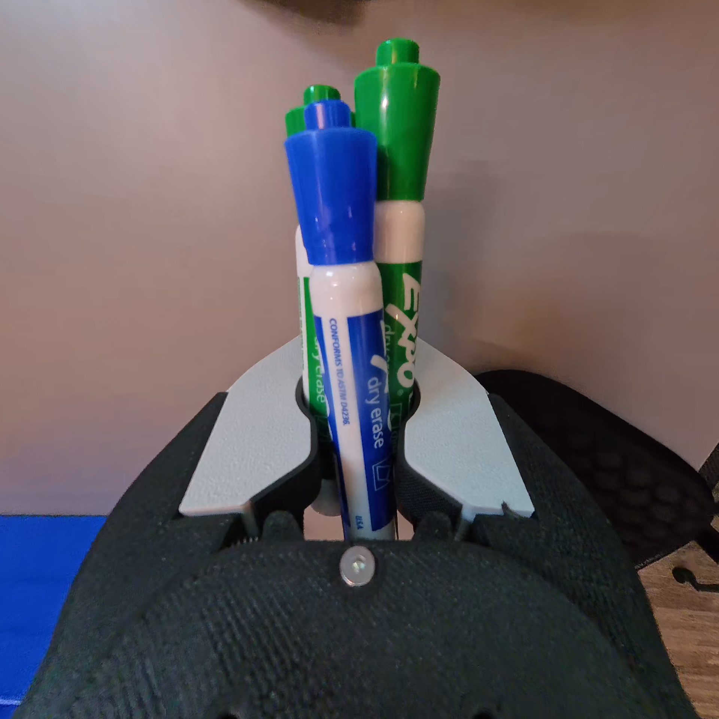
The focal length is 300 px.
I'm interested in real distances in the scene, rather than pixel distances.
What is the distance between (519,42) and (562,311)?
0.11 m

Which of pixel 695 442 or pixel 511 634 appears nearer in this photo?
pixel 511 634

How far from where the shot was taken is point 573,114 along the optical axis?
0.11 m

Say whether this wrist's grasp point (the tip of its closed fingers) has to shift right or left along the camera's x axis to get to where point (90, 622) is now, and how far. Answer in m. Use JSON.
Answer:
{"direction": "left", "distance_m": 0.041}

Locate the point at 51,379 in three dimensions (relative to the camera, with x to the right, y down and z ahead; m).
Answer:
(-0.186, 0.012, 0.183)

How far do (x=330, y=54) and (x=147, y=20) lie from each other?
0.221 feet

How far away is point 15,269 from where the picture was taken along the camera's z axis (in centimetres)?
15.4

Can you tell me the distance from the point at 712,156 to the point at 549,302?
73mm

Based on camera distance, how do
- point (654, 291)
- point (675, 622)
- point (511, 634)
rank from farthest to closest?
point (675, 622) → point (654, 291) → point (511, 634)

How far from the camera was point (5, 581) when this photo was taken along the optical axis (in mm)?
189

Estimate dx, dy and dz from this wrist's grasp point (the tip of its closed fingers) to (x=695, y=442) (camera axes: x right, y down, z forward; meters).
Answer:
(0.193, 0.056, 0.028)

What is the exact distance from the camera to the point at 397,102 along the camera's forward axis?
0.06 metres

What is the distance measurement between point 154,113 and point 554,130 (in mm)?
159

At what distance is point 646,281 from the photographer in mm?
138

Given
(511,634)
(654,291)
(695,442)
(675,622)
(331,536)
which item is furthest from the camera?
(675,622)

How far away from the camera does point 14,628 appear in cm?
16.2

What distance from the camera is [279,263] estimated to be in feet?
0.48

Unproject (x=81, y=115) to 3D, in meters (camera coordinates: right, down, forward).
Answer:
(-0.114, -0.100, 0.123)

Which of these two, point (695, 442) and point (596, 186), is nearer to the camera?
point (596, 186)

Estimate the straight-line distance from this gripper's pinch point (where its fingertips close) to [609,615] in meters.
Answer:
0.12

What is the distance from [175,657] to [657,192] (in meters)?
0.20

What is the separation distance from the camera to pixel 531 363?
6.27 inches

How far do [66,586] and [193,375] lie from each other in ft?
0.50

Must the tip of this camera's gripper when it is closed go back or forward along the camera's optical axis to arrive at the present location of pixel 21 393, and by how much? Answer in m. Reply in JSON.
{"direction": "forward", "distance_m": 0.045}

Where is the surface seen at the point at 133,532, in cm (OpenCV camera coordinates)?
(-4.3, 3.3, 5.8)

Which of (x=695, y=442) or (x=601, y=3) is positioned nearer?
(x=601, y=3)

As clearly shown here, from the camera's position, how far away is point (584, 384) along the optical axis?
162 mm
